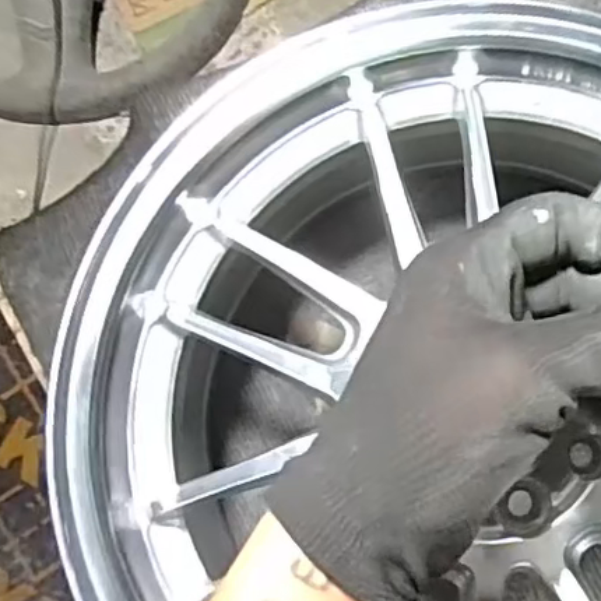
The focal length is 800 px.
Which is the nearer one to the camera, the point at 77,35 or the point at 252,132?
the point at 252,132

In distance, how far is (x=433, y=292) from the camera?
24.1cm

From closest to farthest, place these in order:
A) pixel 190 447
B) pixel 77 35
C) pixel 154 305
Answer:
pixel 154 305 < pixel 190 447 < pixel 77 35

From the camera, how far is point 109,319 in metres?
0.413

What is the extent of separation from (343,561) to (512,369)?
7.0cm

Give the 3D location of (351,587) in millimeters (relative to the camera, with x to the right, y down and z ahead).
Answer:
(14, 80, 219)

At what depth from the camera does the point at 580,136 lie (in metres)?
0.422

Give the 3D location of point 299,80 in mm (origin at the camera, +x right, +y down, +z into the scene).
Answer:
(1, -117, 440)

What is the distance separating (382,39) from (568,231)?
228 millimetres

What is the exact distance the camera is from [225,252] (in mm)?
445

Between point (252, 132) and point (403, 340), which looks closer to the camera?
point (403, 340)

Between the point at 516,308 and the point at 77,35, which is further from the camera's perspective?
the point at 77,35

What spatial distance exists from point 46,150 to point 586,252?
741 mm

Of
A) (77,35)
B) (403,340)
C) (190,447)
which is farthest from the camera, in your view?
(77,35)

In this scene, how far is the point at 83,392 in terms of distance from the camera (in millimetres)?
399

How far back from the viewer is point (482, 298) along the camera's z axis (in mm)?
244

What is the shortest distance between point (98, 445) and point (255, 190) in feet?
0.502

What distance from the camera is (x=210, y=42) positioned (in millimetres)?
876

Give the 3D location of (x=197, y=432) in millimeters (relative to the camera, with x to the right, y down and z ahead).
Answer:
(-67, 90, 555)

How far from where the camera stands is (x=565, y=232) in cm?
25.0

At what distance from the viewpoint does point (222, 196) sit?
0.440 meters

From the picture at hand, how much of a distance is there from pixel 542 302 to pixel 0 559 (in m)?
0.494
